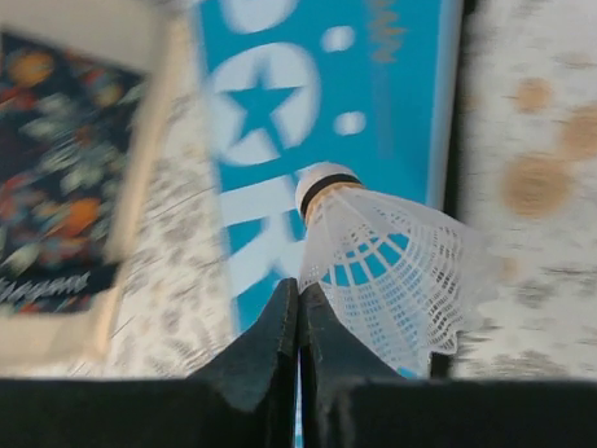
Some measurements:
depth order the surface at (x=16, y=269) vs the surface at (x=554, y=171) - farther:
surface at (x=16, y=269)
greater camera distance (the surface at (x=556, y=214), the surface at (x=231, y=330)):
surface at (x=231, y=330)
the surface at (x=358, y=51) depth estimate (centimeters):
34
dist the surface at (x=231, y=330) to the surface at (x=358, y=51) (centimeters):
24
